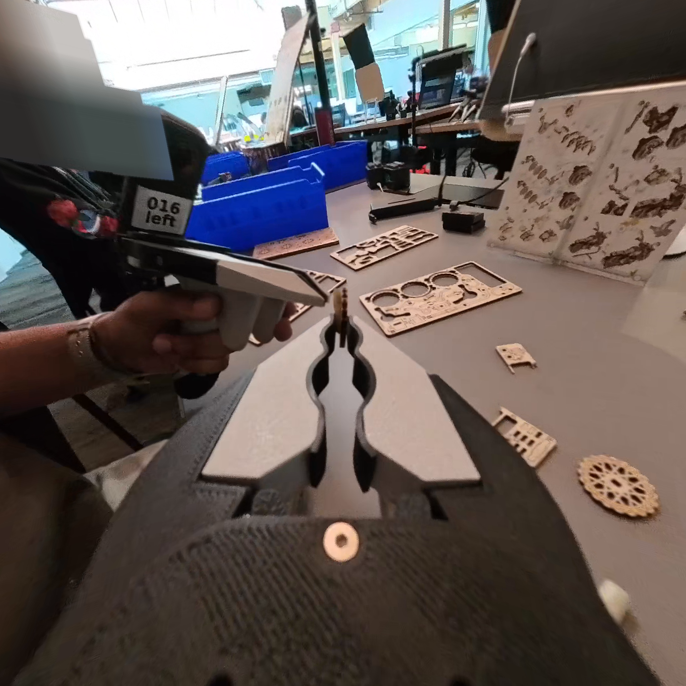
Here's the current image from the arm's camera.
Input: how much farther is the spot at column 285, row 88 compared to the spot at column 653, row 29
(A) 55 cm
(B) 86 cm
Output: B
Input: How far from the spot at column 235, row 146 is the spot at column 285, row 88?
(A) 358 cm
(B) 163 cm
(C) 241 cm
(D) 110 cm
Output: A
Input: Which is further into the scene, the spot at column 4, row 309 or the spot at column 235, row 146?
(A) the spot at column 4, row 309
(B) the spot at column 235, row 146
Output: B
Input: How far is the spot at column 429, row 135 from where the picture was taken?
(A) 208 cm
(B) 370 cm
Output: A
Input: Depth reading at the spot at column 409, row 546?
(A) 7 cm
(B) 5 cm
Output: B
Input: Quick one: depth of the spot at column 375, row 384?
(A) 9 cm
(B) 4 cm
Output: A
